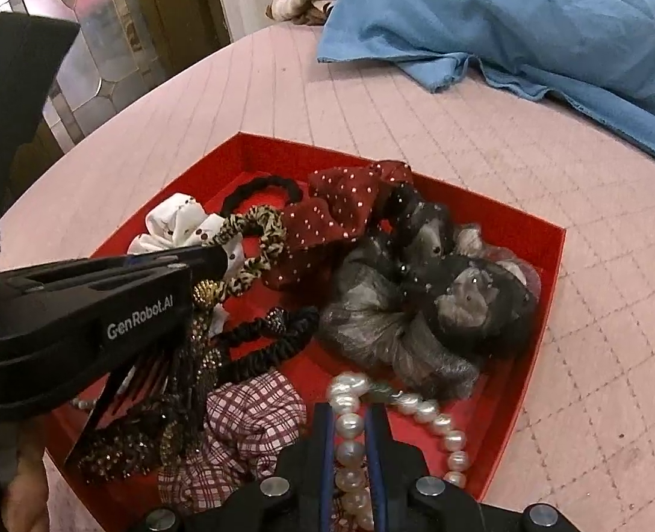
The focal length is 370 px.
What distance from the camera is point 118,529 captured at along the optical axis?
9.9 centimetres

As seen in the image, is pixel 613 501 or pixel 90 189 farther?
pixel 90 189

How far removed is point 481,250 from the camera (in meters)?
0.160

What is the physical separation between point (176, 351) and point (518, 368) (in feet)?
0.466

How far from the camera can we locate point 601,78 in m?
0.306

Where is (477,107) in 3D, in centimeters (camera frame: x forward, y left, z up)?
(34.3, -15.5, 17.3)

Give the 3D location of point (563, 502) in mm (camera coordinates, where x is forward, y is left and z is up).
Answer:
(111, -103, -99)

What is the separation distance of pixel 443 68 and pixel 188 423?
41.5 centimetres

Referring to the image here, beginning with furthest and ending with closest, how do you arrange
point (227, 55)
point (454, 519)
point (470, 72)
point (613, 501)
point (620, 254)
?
point (227, 55) > point (470, 72) > point (620, 254) > point (613, 501) > point (454, 519)

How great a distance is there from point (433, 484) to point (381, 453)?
19 millimetres

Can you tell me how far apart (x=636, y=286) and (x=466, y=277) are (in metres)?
0.152

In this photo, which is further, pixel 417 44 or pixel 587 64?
pixel 417 44

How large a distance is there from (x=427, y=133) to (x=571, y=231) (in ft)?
0.500

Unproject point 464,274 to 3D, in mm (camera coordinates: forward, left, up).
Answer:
(139, -54, -2)

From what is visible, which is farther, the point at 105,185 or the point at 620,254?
the point at 105,185

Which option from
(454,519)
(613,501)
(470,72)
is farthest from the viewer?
(470,72)

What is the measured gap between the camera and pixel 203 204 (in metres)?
0.261

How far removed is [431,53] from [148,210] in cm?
38.7

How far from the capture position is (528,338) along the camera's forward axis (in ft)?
0.422

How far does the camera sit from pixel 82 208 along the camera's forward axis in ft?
1.028

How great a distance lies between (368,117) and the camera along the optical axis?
33.5cm

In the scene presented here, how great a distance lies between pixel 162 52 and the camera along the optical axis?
0.828 meters

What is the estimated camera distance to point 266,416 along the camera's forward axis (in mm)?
127
